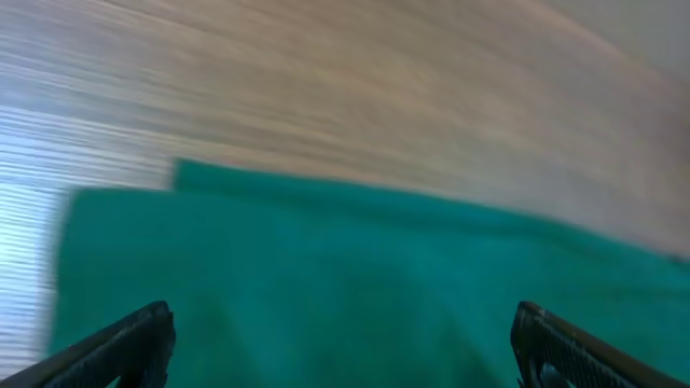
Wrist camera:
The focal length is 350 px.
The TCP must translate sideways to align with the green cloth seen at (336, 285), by 0.4 centimeters to the left.
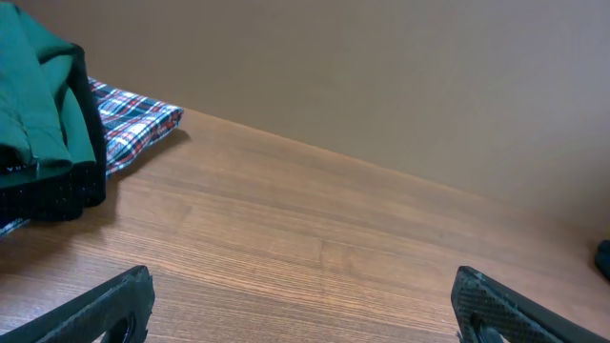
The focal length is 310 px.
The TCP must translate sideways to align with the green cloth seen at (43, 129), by 22.0 centimeters to the left.
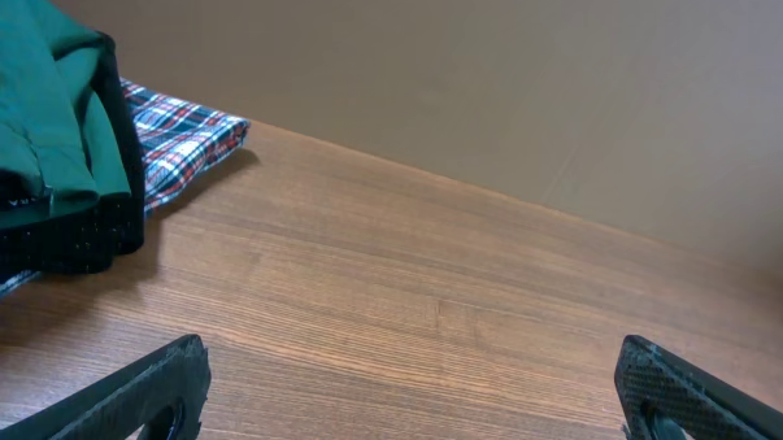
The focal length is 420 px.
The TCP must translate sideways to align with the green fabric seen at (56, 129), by 22.8 centimeters to the left.
